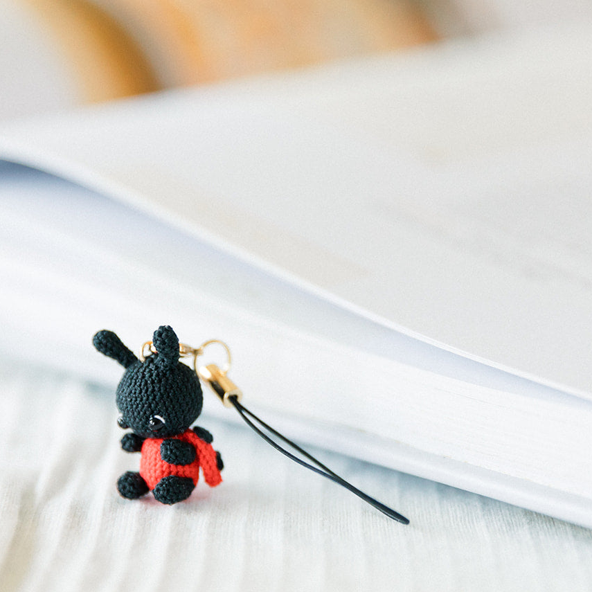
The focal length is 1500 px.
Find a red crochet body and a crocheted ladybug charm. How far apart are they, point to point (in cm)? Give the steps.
Red crochet body: at (190, 470), depth ≈ 27.7 cm
Crocheted ladybug charm: at (160, 419), depth ≈ 27.7 cm
Offset in the image plane ≈ 1.1 cm
Depth offset = 27.7 - 27.7 = 0.0 cm
Total distance = √(offset in the image plane² + depth offset²) = √(1.1² + 0.0²) = 1.1 cm
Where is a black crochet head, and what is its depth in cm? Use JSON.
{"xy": [154, 386], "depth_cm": 27.6}
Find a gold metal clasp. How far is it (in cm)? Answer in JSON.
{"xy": [214, 371], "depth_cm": 28.3}
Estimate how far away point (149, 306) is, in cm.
31.1
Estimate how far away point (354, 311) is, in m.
0.29
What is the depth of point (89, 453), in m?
0.30
